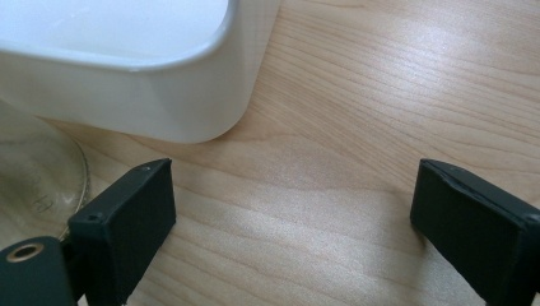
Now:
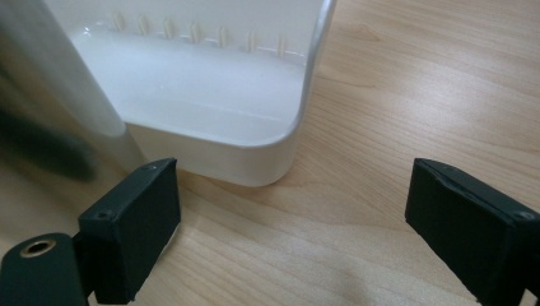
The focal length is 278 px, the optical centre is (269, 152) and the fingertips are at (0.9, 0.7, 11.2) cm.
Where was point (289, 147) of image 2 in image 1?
[233, 77]
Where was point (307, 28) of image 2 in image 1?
out of view
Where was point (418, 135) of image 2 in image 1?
[420, 66]
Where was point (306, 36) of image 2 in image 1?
out of view
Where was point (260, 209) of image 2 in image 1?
[204, 175]
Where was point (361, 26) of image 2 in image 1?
out of view
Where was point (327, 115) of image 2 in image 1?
[300, 44]
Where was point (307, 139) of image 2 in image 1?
[272, 77]
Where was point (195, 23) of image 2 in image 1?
out of view
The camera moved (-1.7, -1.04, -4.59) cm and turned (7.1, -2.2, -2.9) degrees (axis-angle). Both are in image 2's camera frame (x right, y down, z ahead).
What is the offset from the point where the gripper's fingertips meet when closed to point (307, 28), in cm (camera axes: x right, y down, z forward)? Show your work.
Match in image 1: out of view, so can't triangulate
Estimated depth ≈ 20.3 cm
Right of the camera = (x - centre x) * depth / focal length = (307 - 269) * 20.3 / 278 = 2.8 cm
Down from the camera = (y - centre y) * depth / focal length = (28 - 152) * 20.3 / 278 = -9.1 cm
From the fingertips = (right, down, depth) - fingertips = (2.8, -9.1, 20.3) - (0.9, 0.7, 11.2) = (1.9, -9.8, 9.1) cm
Between the fingers? no
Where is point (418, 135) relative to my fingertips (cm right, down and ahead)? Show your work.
Match in image 1: (420, 66)
Lens distortion: small
With the camera's turn undone = (420, 66) rotated by (-7.1, 2.2, 2.9) degrees = (433, 109)
Disparity in y = 109 - 135 = -26 px
Pixels from centre = 109 - 152 = -43 px
Depth = (focal length * move down - pixels from centre * move ahead) / disparity = (278 * (-1.04) - (-43) * (-4.59)) / (-26) = (-289.12 - 197.37) / (-26) = -486.49 / (-26) = 18.7 cm
Right of the camera = (x - centre x) * depth / focal length = (418 - 269) * 18.7 / 278 = 10.0 cm
Down from the camera = (y - centre y) * depth / focal length = (135 - 152) * 18.7 / 278 = -1.1 cm
From the fingertips = (right, down, depth) - fingertips = (10.0, -1.1, 18.7) - (0.9, 0.7, 11.2) = (9.1, -1.8, 7.5) cm
Between the fingers? no
